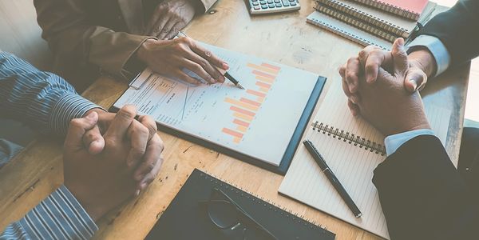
Need depth of pixel (176, 178) from the camera. Answer in mm. No need to be exact.
663 mm

Looking at this photo, what's the depth of the spiral notebook at pixel (346, 30), in mm? No need to be exact.
863 mm

Of pixel (291, 44) and the spiral binding at pixel (262, 200), which lies nearer to the camera?
the spiral binding at pixel (262, 200)

Distance between the spiral notebook at pixel (346, 30) and the black pen at pixel (332, 178) please
Answer in mm. No need to be exact.
327 mm

